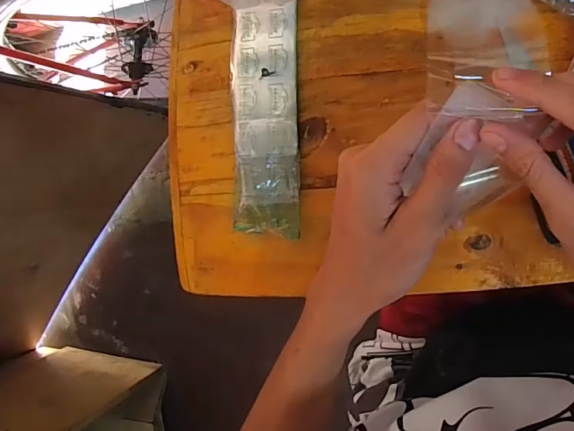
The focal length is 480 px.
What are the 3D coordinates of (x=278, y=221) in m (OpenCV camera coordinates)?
(-0.006, 0.005, 0.374)

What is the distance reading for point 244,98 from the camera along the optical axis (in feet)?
1.216

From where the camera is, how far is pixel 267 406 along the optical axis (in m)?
0.348

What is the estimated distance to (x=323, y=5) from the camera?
0.358 meters

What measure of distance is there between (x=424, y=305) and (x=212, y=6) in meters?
0.354

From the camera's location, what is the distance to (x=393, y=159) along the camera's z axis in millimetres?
242

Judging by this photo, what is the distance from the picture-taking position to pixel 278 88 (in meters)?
0.366

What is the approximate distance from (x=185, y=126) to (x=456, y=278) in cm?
25.9

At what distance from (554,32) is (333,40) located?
17.4 cm

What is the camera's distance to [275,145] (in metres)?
0.369

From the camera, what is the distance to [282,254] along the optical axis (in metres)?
0.385

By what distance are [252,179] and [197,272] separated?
0.342ft

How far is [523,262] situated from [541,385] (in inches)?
4.13

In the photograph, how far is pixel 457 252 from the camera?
341mm

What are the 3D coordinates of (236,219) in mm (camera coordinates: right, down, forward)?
(-42, 4, 389)

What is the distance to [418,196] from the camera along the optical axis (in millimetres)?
237

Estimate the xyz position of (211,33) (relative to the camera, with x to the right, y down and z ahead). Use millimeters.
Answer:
(-72, -153, 391)
